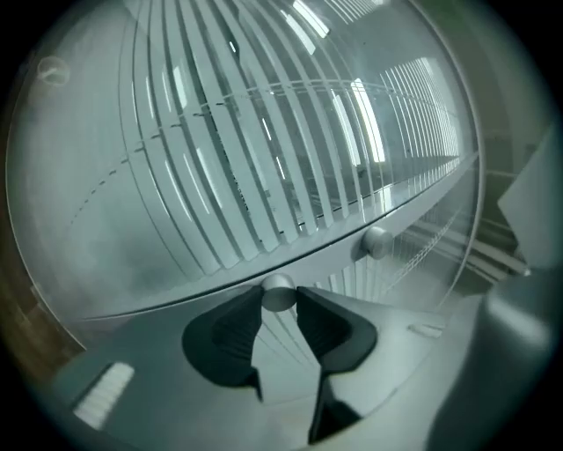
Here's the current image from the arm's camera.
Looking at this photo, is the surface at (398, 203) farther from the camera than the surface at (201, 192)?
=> Yes
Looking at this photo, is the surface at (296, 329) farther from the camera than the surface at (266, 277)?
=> Yes
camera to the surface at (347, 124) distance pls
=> 11.8 centimeters
